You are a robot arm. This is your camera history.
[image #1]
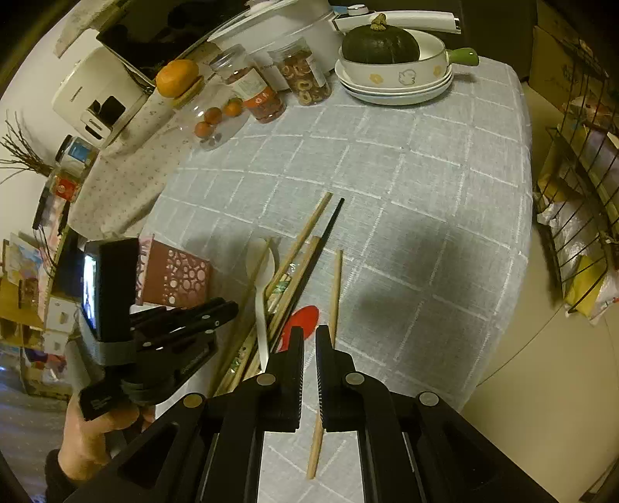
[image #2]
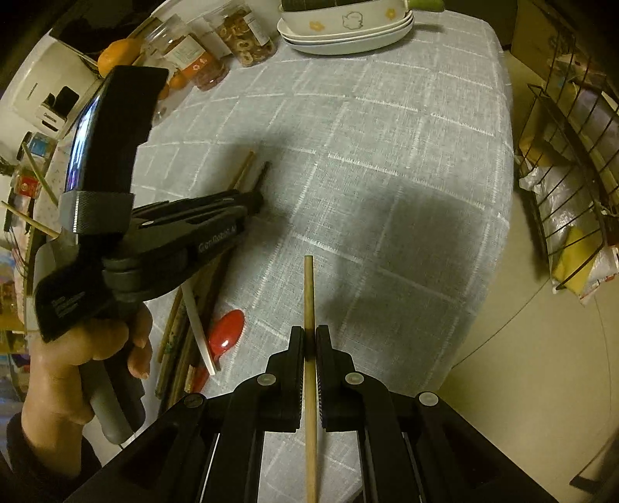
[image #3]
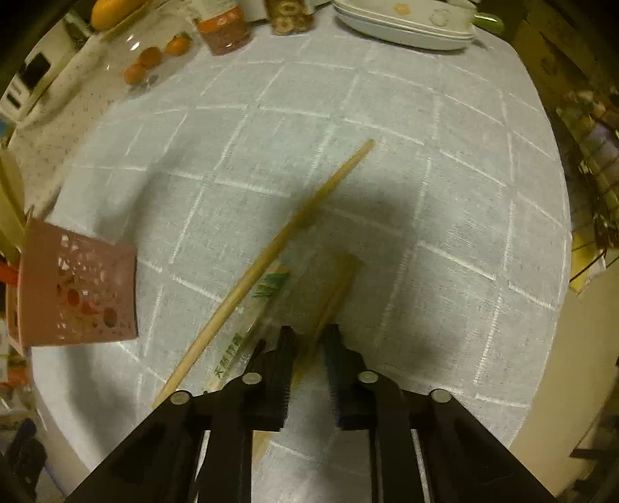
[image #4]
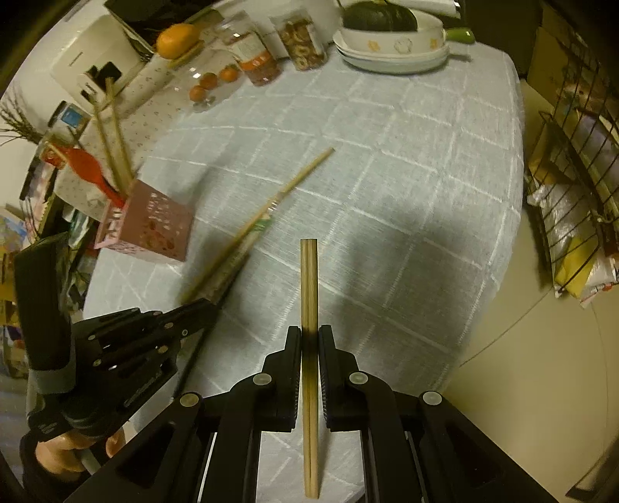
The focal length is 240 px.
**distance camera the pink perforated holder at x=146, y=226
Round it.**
Its depth is about 8 inches.

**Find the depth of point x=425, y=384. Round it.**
It's roughly 6 inches from the lens.

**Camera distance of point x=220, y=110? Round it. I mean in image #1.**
It's roughly 14 inches from the lens.

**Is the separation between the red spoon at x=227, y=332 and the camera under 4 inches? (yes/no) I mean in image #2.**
No

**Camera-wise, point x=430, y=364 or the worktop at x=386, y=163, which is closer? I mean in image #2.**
The closer one is point x=430, y=364.

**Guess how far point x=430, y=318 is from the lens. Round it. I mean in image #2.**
5 inches from the camera.

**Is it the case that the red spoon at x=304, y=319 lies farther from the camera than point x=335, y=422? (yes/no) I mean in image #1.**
Yes

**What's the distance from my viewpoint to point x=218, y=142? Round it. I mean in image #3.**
6 inches, roughly.

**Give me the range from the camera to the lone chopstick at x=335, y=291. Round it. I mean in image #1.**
That's 9 inches.

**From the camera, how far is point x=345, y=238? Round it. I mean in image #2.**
Estimated at 7 inches.

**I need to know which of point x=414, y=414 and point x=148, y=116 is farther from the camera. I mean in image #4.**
Point x=148, y=116, by depth.

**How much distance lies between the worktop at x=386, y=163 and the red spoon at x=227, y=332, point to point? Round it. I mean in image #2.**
Just about 7 inches.

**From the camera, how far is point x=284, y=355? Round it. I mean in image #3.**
Depth: 4 inches.

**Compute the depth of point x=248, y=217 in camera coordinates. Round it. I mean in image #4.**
It's about 10 inches away.

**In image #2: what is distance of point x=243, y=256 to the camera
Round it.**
Somewhere near 8 inches.

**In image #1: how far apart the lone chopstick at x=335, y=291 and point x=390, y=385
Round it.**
Around 4 inches.

